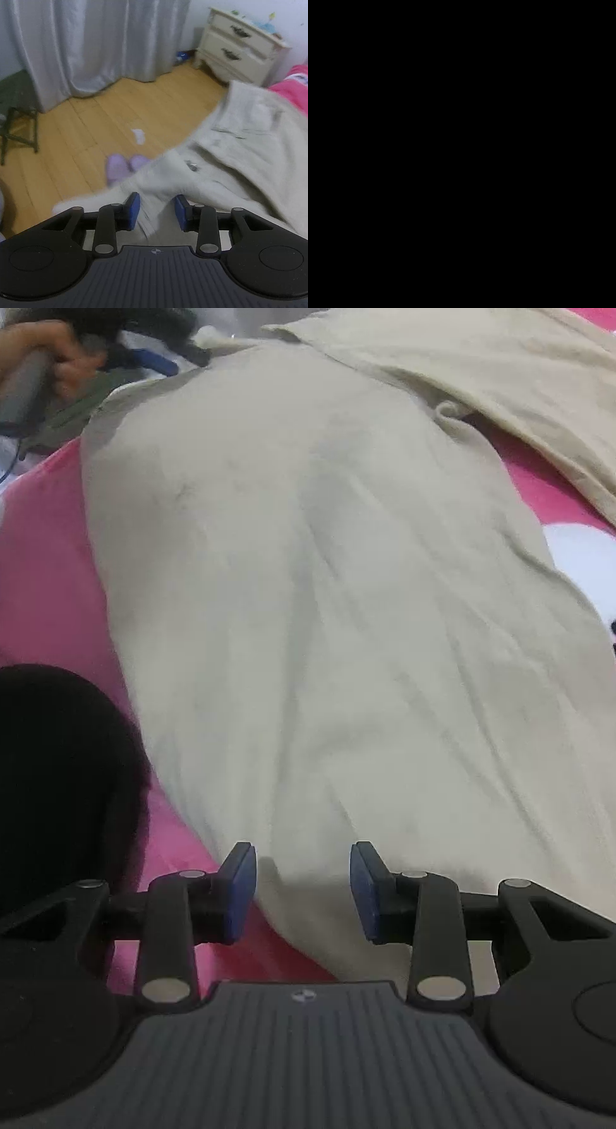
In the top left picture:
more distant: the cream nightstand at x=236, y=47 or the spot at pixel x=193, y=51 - The spot at pixel x=193, y=51.
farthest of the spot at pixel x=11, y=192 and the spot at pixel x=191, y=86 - The spot at pixel x=191, y=86.
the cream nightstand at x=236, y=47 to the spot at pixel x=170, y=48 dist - 16.5 in.
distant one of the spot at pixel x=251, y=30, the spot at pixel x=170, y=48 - The spot at pixel x=170, y=48.
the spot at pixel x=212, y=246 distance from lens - 2.4 in.
